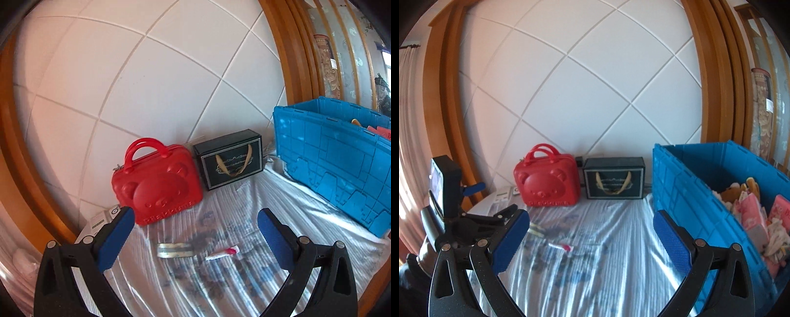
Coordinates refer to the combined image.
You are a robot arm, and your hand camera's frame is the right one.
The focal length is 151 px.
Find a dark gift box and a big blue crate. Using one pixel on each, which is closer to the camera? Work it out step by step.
Dark gift box: at (614, 179), depth ≈ 65.5 cm
Big blue crate: at (704, 195), depth ≈ 21.5 cm
Comparison: 21.5 < 65.5
Closer: big blue crate
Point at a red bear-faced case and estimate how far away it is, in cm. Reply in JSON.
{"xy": [547, 181], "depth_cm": 61.0}
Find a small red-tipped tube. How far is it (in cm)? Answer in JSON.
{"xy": [562, 247], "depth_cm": 47.9}
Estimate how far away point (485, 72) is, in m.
0.599
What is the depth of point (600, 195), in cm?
71.2
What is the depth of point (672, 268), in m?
0.322
